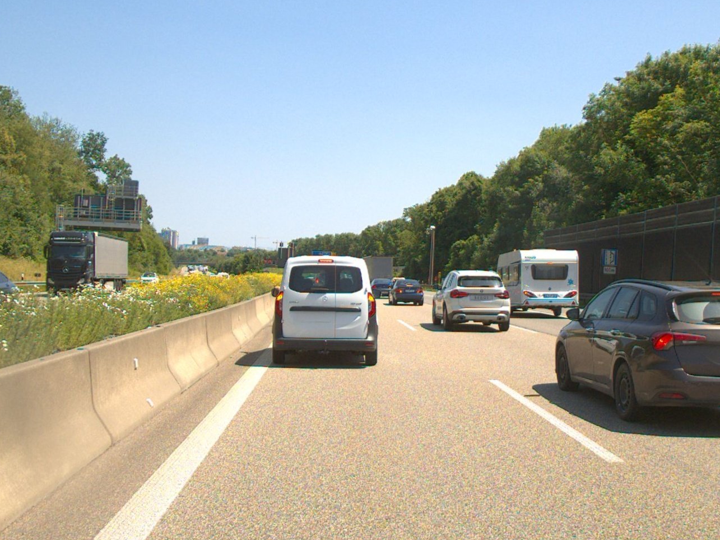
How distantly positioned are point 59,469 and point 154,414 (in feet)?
10.5

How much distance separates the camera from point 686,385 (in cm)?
861

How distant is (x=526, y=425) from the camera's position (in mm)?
9282

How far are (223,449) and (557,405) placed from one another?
4.62 meters

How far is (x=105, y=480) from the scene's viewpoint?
6.54 meters

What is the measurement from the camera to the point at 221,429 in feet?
29.0

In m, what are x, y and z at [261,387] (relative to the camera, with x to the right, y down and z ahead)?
(-1.32, 1.50, 12.16)

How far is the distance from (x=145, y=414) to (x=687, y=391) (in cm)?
529

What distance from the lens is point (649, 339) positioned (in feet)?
30.6

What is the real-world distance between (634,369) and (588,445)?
6.01 ft

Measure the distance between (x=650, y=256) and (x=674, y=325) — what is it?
36.5m

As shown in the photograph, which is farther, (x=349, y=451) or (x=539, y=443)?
(x=539, y=443)

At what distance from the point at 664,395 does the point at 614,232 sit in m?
42.3

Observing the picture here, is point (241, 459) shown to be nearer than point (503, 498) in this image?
No

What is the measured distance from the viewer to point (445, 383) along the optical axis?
1296cm

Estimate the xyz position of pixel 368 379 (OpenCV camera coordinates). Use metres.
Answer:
(0.13, 1.53, 13.26)

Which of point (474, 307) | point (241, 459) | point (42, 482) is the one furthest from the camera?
point (474, 307)

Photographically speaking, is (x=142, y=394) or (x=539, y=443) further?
(x=142, y=394)

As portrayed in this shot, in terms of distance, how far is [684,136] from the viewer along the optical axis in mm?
45293

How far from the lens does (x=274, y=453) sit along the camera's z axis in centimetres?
772

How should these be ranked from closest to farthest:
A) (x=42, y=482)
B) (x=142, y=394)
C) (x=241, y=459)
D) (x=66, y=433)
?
(x=42, y=482)
(x=66, y=433)
(x=241, y=459)
(x=142, y=394)

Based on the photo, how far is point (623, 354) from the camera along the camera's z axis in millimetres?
9913

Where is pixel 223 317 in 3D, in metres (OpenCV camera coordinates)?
(-2.56, 0.85, 16.99)
